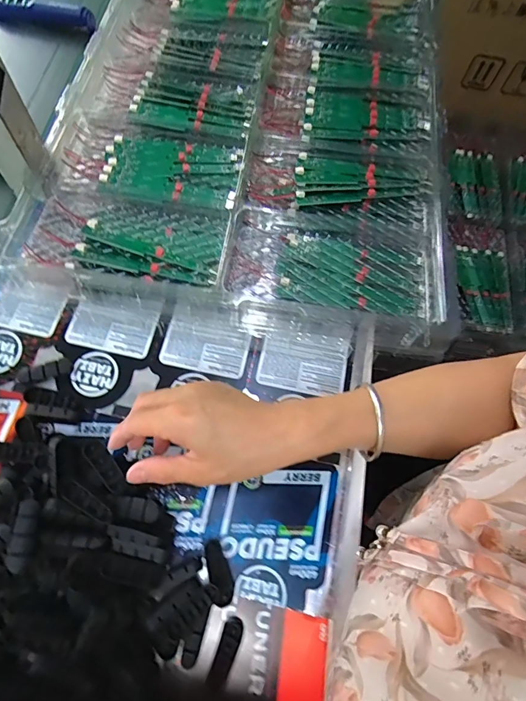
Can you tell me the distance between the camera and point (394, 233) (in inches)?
16.94

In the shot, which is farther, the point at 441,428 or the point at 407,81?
the point at 407,81

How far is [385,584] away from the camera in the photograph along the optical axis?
0.258 meters

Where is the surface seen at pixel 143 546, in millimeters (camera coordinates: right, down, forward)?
(-90, 147, 304)

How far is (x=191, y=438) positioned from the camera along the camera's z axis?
283 millimetres

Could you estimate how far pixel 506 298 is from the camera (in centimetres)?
60.0

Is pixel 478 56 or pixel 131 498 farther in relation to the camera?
pixel 478 56

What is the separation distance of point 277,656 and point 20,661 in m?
0.188

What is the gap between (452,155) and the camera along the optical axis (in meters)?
0.690

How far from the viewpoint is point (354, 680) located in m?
0.235

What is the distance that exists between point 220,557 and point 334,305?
0.790 feet

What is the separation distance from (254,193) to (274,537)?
339 mm

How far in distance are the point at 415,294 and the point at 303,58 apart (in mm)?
372

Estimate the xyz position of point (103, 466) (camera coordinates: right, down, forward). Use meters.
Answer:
(-0.129, 0.093, 0.326)

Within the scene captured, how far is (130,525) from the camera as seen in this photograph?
0.308 meters

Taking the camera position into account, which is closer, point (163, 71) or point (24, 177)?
point (24, 177)

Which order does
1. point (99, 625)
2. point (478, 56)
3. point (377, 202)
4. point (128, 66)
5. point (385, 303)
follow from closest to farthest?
point (99, 625) → point (385, 303) → point (377, 202) → point (128, 66) → point (478, 56)

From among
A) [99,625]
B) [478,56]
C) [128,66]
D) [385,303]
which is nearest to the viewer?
[99,625]

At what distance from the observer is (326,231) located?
42.2 cm

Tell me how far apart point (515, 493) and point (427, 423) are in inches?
3.50

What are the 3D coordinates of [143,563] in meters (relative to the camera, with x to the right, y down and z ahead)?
(-0.090, 0.159, 0.303)

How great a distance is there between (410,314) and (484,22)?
525 mm

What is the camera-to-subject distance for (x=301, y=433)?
0.950ft
